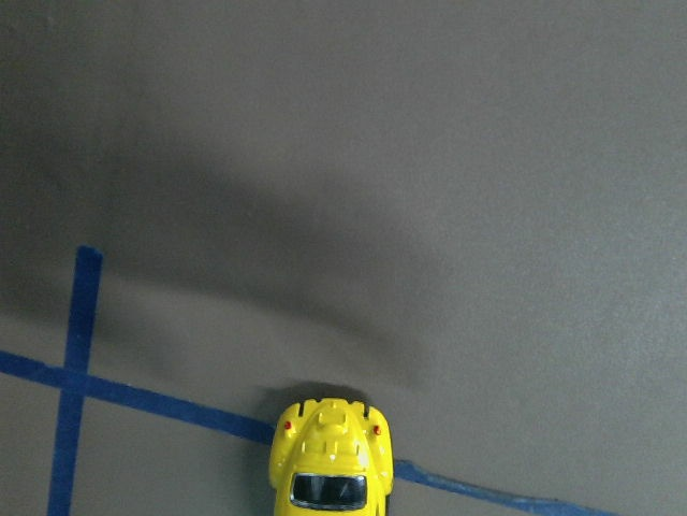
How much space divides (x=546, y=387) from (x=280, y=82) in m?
0.151

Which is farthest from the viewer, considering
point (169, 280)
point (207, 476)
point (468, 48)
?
point (207, 476)

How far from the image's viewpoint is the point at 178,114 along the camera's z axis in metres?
0.175

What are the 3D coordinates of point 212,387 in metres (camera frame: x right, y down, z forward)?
(-0.053, 0.053, 0.200)

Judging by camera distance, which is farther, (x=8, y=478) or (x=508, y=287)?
(x=8, y=478)

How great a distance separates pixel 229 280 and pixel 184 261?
18mm

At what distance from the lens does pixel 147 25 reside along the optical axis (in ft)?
0.551

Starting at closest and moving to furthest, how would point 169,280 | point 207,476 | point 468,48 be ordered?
point 468,48 < point 169,280 < point 207,476

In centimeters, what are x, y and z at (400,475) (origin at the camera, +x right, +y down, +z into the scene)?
(2.3, 9.1, 20.6)

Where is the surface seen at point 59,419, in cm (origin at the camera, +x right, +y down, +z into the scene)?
(-11.9, 6.8, 20.7)

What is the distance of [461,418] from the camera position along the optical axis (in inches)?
7.80

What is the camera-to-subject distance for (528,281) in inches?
7.22

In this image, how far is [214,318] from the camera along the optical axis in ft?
0.632

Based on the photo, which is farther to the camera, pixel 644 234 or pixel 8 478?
pixel 8 478

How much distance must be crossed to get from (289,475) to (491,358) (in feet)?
0.283

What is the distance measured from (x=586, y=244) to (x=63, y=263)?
19.5 centimetres

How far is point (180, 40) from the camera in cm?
16.8

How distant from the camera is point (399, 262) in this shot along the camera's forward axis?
0.184 meters

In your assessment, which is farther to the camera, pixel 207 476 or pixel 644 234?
pixel 207 476

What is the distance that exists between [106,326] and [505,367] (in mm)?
156

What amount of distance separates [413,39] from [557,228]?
0.083 meters

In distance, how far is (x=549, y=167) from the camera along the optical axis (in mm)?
173

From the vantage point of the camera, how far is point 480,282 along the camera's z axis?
184 millimetres
